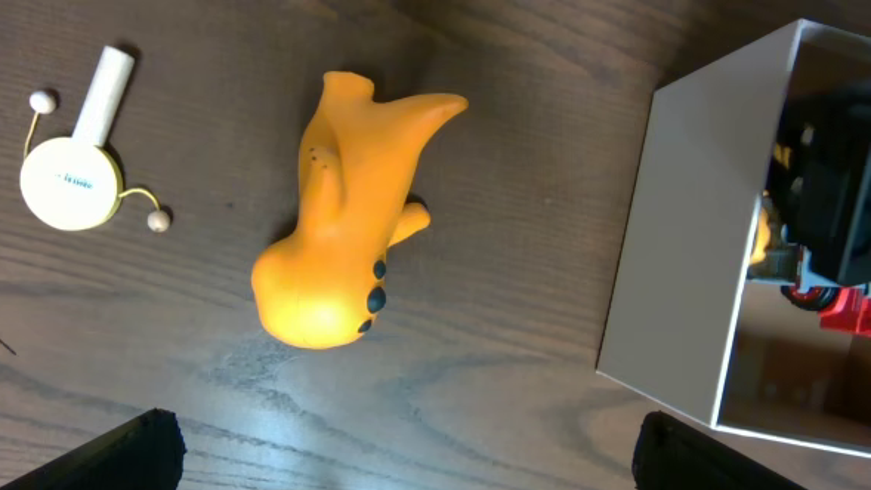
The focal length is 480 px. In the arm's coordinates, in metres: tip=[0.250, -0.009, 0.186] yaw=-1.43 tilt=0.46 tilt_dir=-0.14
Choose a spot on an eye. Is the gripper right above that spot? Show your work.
Eye: at (376, 296)
Where the gripper would land: (359, 332)
Error right in the image ≈ 0.008 m
Error up in the image ≈ 0.018 m
Image right, in the arm's axes = (cos(yaw), sin(yaw)) = (cos(-1.43), sin(-1.43)) = (0.140, -0.990)
Image up, in the arm's axes = (-sin(yaw), cos(yaw)) = (0.990, 0.140)
Move = error right × image right + error up × image up = 0.008 × (0.140, -0.990) + 0.018 × (0.990, 0.140) = (0.019, -0.005) m
Goal = tip + move = (0.250, -0.009) + (0.019, -0.005) = (0.269, -0.014) m
Length of the move = √(0.019² + (-0.005)²) = 0.01965 m
Lined up (within 0.02 m)? 0.01965 < 0.02, so yes
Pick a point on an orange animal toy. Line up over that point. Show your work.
Orange animal toy: at (320, 268)
Where the gripper would land: (359, 332)
Error right in the image ≈ -0.019 m
Error up in the image ≈ 0.031 m
Image right, in the arm's axes = (cos(yaw), sin(yaw)) = (cos(-1.43), sin(-1.43)) = (0.140, -0.990)
Image up, in the arm's axes = (-sin(yaw), cos(yaw)) = (0.990, 0.140)
Move = error right × image right + error up × image up = -0.019 × (0.140, -0.990) + 0.031 × (0.990, 0.140) = (0.028, 0.023) m
Goal = tip + move = (0.250, -0.009) + (0.028, 0.023) = (0.278, 0.014) m
Length of the move = √(0.028² + 0.023²) = 0.036 m
Lined up already (within 0.02 m)? 0.036 ≥ 0.02, so no
